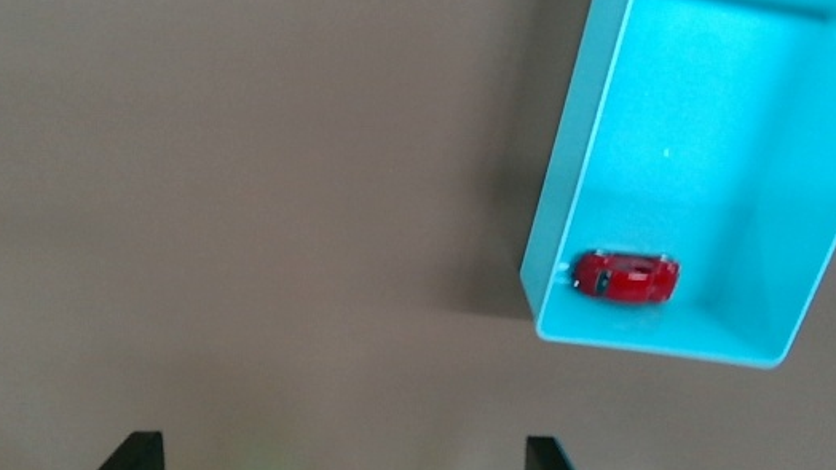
Could you tell me whether the toy would fit into a gap 2.1 centimetres wide?
a: Yes
b: No
Answer: b
What depth does the camera see the toy at?
a: 57.4 centimetres
b: 30.2 centimetres
Answer: a
How long is the toy from one end to the other?
a: 9.7 centimetres
b: 19.5 centimetres
c: 39.0 centimetres
Answer: a
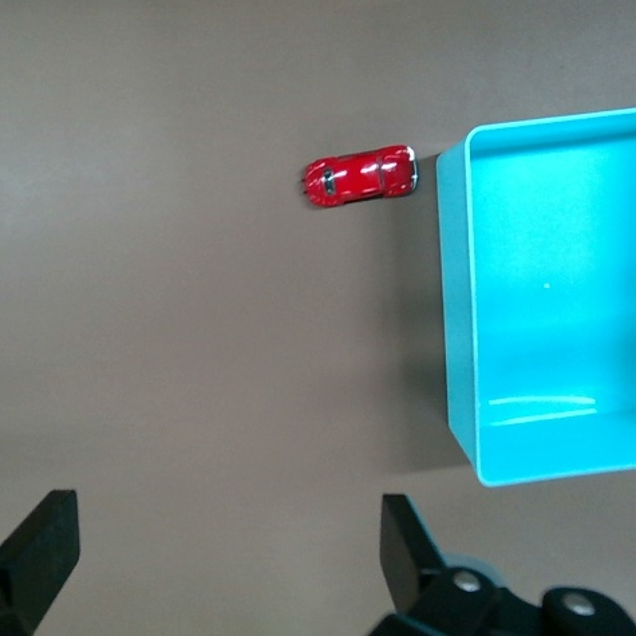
Could you tell me whether the red beetle toy would fit into a gap 2 centimetres wide?
a: Yes
b: No
Answer: b
What depth does the camera see the red beetle toy at?
a: 102.4 centimetres
b: 47.7 centimetres
Answer: b
How long is the red beetle toy from one end to the other?
a: 7.0 centimetres
b: 10.7 centimetres
Answer: b
